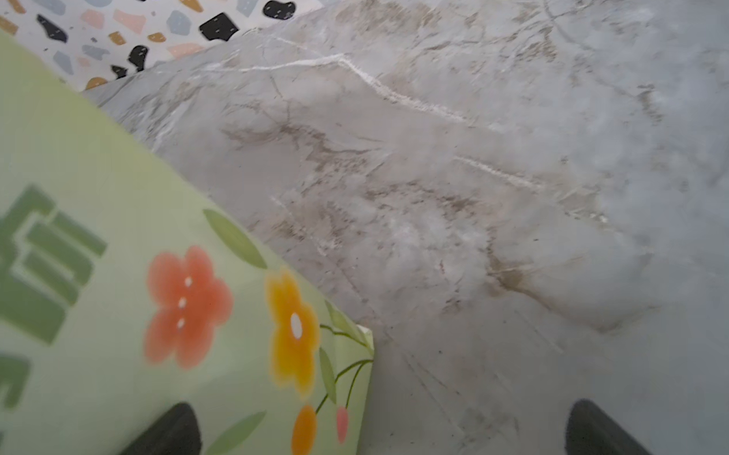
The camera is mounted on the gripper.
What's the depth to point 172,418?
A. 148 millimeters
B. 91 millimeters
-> B
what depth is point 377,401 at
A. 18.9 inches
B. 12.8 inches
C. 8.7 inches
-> C
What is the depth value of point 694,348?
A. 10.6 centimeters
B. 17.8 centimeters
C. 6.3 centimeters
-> B
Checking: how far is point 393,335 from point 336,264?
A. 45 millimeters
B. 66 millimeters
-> B
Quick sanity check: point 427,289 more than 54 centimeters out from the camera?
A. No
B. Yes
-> A
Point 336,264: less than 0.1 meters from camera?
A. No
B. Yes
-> A
